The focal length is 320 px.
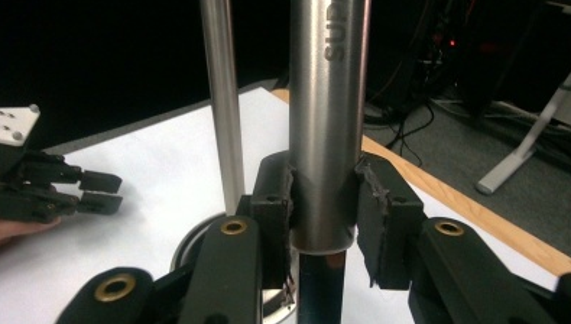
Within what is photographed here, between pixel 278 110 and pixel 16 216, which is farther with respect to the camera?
pixel 278 110

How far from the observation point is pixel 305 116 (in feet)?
0.30

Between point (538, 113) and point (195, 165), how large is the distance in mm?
1995

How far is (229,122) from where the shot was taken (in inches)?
8.46

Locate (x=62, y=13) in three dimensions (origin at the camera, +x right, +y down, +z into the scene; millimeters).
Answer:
(-710, -474, 1015)

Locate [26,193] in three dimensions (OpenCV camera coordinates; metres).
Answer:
(-0.239, 0.029, 0.294)

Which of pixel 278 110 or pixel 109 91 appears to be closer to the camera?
pixel 278 110

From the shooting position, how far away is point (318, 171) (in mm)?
92

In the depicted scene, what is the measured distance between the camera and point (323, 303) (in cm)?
10.5

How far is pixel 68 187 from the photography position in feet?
1.35

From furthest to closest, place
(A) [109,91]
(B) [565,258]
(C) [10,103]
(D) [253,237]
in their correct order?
(A) [109,91] → (C) [10,103] → (B) [565,258] → (D) [253,237]

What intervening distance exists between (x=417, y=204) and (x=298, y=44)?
53 millimetres

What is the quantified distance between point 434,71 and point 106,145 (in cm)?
175.3

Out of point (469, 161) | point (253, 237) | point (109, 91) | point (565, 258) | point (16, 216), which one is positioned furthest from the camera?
point (469, 161)

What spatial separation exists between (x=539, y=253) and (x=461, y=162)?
1.22 meters

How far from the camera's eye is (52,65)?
1073 mm

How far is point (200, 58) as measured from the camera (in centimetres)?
145.0

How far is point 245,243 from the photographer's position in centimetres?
6.6

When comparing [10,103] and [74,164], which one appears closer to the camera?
[74,164]

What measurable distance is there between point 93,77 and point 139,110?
23.5cm

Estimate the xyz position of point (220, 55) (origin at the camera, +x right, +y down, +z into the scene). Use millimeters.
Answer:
(-38, -62, 184)

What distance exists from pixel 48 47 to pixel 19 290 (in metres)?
1.02

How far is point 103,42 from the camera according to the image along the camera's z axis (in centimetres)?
114.4
